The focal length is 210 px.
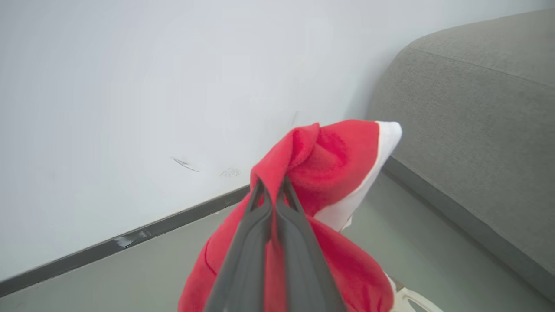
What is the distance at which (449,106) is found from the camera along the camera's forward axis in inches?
13.04

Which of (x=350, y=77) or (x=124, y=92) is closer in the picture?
(x=124, y=92)

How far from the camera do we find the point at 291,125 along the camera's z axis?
478mm

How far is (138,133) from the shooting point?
0.35 metres

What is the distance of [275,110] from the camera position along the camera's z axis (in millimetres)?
439

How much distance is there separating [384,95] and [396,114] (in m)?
0.05

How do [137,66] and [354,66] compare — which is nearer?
[137,66]

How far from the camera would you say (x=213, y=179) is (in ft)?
1.57

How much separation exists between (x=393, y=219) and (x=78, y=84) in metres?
0.63

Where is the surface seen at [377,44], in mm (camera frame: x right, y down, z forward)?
(213, -228, 445)

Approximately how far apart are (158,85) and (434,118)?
18.10 inches

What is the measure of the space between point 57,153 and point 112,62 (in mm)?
179

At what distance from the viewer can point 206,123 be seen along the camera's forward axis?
1.292 ft

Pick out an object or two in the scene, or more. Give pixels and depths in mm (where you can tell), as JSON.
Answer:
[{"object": "seat", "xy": [477, 108], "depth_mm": 297}, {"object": "garment", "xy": [334, 164]}, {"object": "white wall", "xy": [130, 87], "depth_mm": 310}]

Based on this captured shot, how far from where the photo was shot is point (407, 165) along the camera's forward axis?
44.2 centimetres

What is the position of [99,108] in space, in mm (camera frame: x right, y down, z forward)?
(-272, -64, 308)

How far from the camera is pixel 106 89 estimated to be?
0.30m

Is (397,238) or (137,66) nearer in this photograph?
(137,66)
